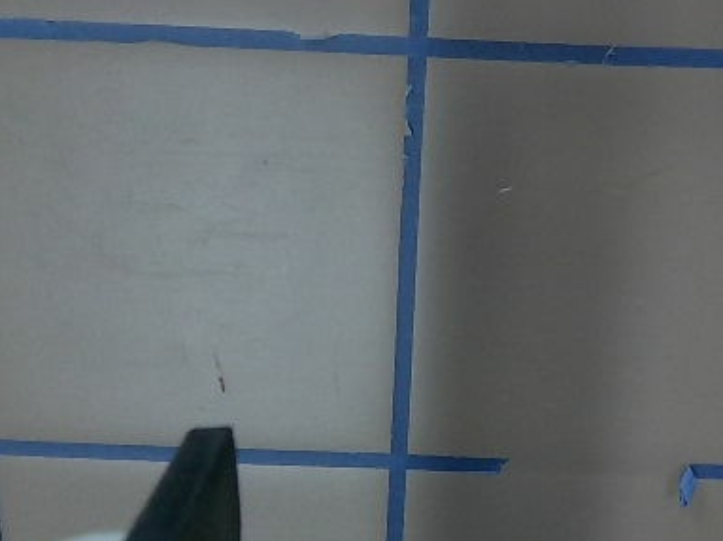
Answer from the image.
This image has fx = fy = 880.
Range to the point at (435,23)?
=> Its depth is about 0.445 meters.
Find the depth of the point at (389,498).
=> The camera is 0.524 meters from the point at (389,498).
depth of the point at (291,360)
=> 0.502 meters, roughly.
